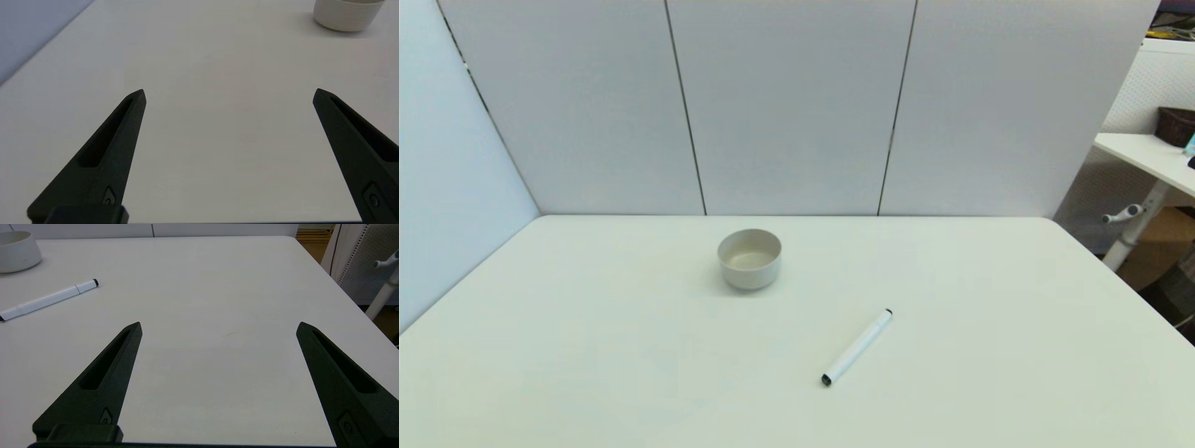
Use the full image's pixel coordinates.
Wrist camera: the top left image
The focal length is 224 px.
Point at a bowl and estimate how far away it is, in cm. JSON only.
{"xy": [348, 6], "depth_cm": 37.0}
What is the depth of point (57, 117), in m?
0.254
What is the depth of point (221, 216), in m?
0.178
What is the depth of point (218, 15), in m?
0.465
